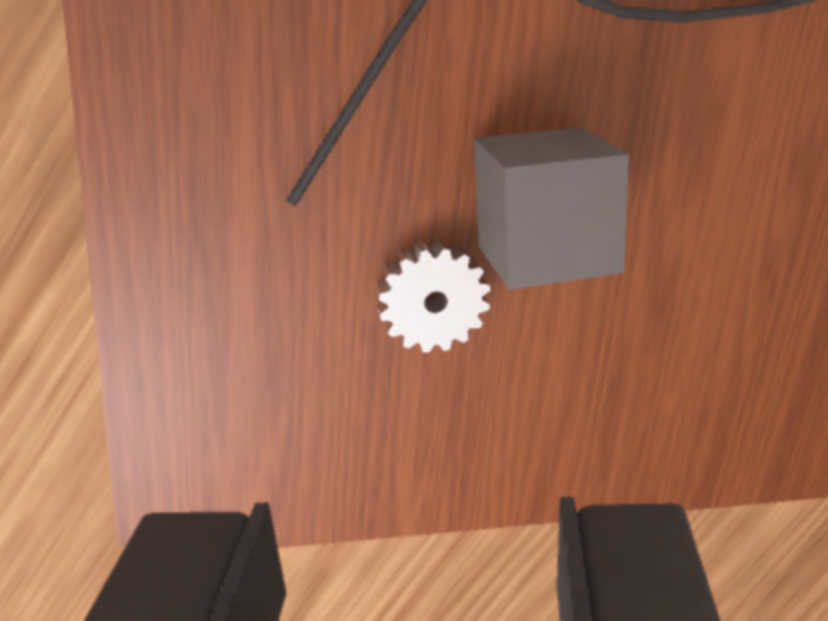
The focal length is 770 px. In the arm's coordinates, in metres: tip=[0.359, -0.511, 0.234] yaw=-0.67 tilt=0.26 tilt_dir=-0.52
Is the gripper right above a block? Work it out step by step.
Block: pixel (551, 206)
Going straight down, the gripper lands at: (320, 155)
Offset right in the picture ≈ 0.075 m
Offset up in the picture ≈ -0.014 m
Picture right, in the arm's axes = (cos(yaw), sin(yaw)) = (cos(-0.67), sin(-0.67)) = (0.784, -0.621)
Picture up, in the arm's axes = (-sin(yaw), cos(yaw)) = (0.621, 0.784)
Move = offset right × picture right + offset up × picture up = 0.075 × (0.784, -0.621) + (-0.014) × (0.621, 0.784) = (0.050, -0.058) m
Target = tip + move = (0.359, -0.511) + (0.050, -0.058) = (0.409, -0.569) m
Length of the move = √(0.050² + (-0.058)²) = 0.077 m
Lined up (within 0.02 m)? 0.077 ≥ 0.02, so no
